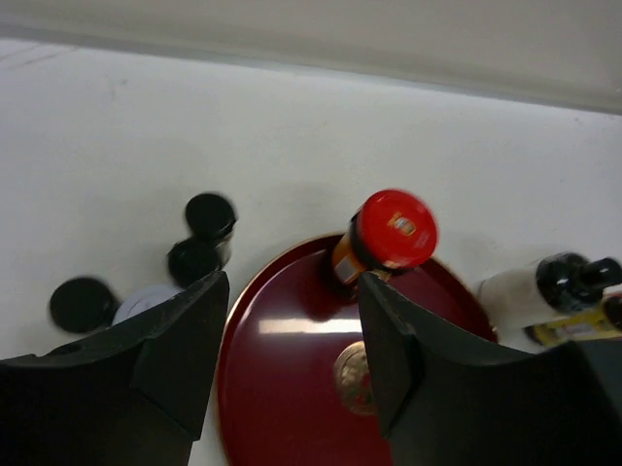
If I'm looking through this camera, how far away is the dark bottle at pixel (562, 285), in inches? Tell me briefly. Somewhere near 13.6 inches.
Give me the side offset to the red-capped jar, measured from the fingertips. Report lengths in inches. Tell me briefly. 2.8 inches right, more or less.
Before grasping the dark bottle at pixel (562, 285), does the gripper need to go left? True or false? False
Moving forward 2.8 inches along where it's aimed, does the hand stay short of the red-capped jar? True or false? True
